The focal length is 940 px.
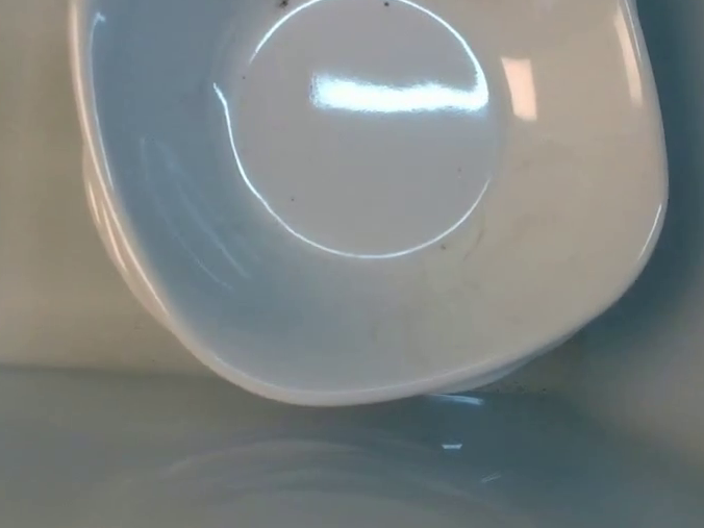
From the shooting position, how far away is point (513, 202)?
21.9cm

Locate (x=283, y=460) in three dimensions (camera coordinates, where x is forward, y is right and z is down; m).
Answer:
(0.214, -0.015, 0.044)

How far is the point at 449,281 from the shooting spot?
21.7 cm

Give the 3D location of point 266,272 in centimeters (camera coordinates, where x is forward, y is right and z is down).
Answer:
(21.4, -1.9, 0.2)

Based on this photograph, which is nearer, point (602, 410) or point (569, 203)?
point (569, 203)

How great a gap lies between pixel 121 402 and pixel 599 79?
0.492ft

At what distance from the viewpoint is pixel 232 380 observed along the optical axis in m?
0.196

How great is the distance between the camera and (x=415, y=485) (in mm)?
203

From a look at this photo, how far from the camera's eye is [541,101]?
0.219m

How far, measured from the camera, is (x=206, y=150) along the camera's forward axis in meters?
0.215

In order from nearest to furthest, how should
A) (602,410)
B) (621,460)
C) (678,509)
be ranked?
1. (678,509)
2. (621,460)
3. (602,410)

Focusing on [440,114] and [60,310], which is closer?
[440,114]

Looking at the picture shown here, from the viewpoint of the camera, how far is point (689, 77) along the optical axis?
262 mm

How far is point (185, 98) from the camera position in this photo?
0.213m

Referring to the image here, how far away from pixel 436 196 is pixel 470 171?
10 mm

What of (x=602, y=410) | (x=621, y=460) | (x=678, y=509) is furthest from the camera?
(x=602, y=410)

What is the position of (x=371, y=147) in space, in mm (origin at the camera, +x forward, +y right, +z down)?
(221, 5, -27)

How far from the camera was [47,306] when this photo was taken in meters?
0.281

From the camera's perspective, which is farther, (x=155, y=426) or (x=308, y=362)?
(x=155, y=426)

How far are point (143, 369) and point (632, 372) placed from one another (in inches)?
5.69

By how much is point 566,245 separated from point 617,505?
0.192 feet

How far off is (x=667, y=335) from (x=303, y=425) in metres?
0.105

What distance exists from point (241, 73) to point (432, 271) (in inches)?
2.48
